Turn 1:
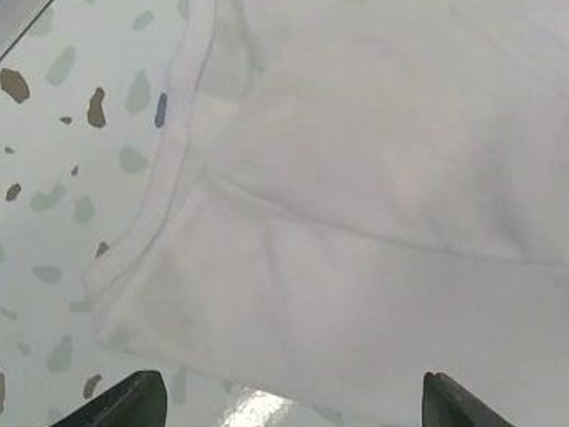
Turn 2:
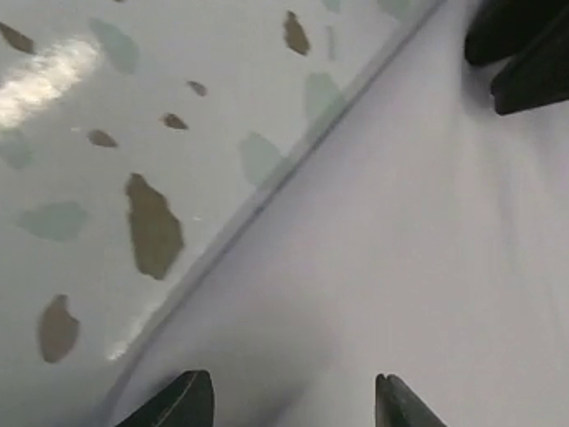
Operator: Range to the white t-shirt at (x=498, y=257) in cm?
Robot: Its depth is about 24.3 cm.
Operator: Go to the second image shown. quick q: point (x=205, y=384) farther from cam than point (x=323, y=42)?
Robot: No
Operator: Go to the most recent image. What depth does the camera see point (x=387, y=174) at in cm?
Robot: Maybe 21.0 cm.
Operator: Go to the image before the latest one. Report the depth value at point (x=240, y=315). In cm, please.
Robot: About 30.2 cm from the camera.
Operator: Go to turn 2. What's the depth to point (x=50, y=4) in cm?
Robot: Somewhere near 14.9 cm.
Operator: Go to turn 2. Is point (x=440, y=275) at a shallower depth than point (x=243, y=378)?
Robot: No
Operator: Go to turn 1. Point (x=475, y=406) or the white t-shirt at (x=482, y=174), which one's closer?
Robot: I'd say point (x=475, y=406).
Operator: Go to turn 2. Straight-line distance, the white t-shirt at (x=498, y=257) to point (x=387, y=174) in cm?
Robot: My estimate is 6.6 cm.
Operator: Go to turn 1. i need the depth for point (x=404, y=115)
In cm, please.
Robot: Roughly 29.0 cm from the viewpoint.
